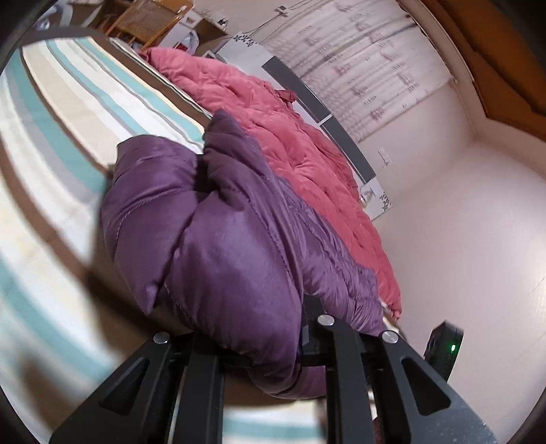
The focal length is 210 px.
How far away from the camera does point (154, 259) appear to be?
62 millimetres

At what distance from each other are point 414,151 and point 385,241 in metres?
1.237

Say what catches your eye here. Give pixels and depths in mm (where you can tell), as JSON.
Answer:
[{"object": "striped bedsheet", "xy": [61, 129]}, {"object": "patterned curtain", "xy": [369, 68], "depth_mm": 1612}]

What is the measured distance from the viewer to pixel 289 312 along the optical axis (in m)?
0.069

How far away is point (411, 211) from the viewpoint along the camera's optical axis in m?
2.167

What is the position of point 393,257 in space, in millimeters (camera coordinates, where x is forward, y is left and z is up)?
(1978, -1288, -293)

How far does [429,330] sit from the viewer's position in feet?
3.771

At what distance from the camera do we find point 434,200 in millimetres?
1953

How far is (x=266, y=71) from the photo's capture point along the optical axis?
5.758ft

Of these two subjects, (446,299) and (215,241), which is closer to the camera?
(215,241)

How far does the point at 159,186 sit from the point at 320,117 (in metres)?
2.316

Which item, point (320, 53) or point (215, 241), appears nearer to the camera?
point (215, 241)

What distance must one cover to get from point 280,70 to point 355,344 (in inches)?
94.53

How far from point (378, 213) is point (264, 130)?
2.436 metres

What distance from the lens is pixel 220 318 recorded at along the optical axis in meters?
0.060

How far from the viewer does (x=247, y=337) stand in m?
0.061

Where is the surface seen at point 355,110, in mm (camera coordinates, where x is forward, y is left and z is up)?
(1933, -905, 1322)

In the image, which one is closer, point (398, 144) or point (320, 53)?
point (320, 53)
